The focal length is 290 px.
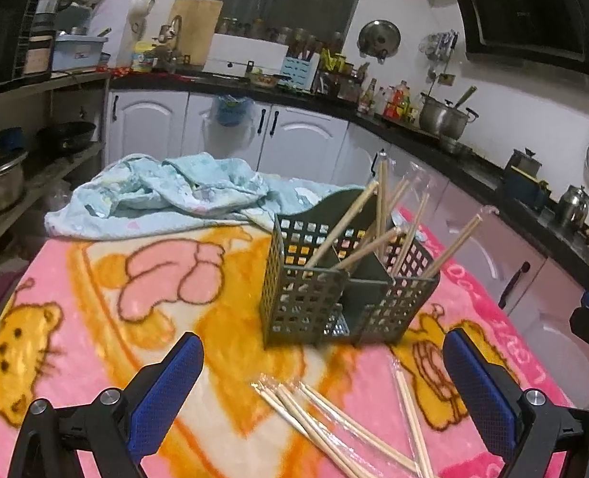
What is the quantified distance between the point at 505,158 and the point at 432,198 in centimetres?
64.7

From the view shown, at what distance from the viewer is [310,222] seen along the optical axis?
314mm

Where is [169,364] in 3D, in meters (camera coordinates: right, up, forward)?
(-0.043, -0.041, 0.086)

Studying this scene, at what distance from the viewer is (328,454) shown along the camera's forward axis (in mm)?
204

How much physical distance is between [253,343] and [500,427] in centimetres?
27.4

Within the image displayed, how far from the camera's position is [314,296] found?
10.86 inches

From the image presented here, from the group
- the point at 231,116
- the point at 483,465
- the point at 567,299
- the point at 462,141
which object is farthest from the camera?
the point at 462,141

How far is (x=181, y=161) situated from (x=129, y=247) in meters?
0.249

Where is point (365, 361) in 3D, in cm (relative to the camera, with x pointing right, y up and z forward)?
(8.0, -14.0, 31.1)

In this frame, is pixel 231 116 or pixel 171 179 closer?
pixel 171 179

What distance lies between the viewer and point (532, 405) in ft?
0.169

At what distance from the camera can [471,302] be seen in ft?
1.496

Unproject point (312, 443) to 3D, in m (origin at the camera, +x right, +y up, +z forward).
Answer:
(0.012, -0.179, 0.213)

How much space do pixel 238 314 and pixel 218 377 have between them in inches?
3.58

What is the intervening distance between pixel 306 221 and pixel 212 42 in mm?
1837

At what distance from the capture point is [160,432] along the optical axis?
6.8 cm

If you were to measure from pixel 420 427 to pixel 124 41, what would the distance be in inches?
79.77

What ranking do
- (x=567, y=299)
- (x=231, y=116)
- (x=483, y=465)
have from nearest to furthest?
(x=483, y=465) < (x=567, y=299) < (x=231, y=116)

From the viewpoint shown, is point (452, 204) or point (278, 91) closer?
point (452, 204)

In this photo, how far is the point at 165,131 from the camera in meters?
1.290

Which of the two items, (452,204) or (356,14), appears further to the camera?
(356,14)

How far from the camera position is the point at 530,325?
458mm

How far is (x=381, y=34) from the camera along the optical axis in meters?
1.598
